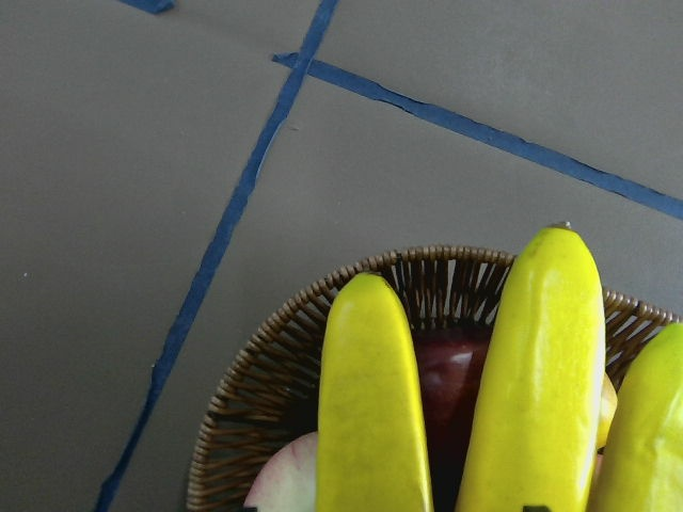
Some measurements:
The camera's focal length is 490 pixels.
Q1. Tell which is farther away: the dark red fruit located at [453, 363] or pixel [108, 78].
A1. pixel [108, 78]

Q2. Tell which is farther away: pixel [525, 467] or pixel [155, 44].
A2. pixel [155, 44]

Q3. Pixel [124, 191] is how far from the camera in m?
A3. 0.282

Q4. camera to pixel [108, 185] distance pls
I need it in m.
A4. 0.283

